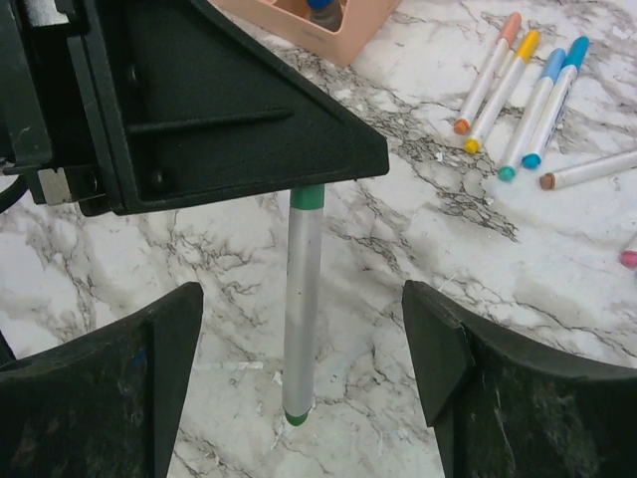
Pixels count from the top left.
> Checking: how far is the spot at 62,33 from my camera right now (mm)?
103 millimeters
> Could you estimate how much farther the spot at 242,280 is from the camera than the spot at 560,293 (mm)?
65 millimeters
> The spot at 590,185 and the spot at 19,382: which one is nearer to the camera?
The spot at 19,382
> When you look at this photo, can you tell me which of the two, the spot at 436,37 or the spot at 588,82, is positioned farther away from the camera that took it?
The spot at 436,37
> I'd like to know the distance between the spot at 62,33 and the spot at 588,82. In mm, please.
364 millimeters
